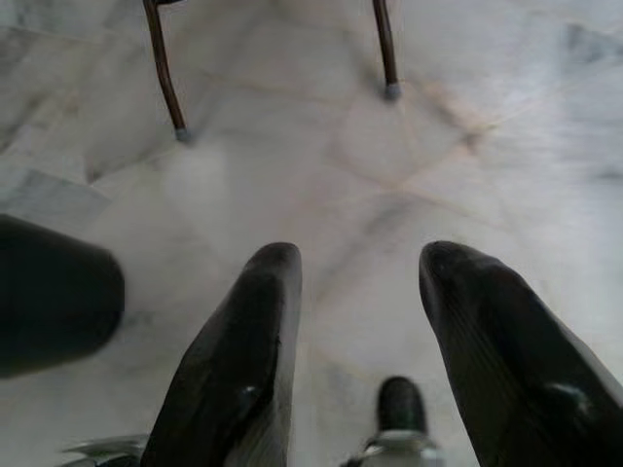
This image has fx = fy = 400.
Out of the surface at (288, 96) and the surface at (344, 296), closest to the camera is the surface at (344, 296).
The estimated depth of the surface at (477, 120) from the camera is 27.6 in.
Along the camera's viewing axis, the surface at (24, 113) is 36.1 in out.
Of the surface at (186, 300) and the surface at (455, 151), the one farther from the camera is the surface at (186, 300).
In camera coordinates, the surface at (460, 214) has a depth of 26.6 in.
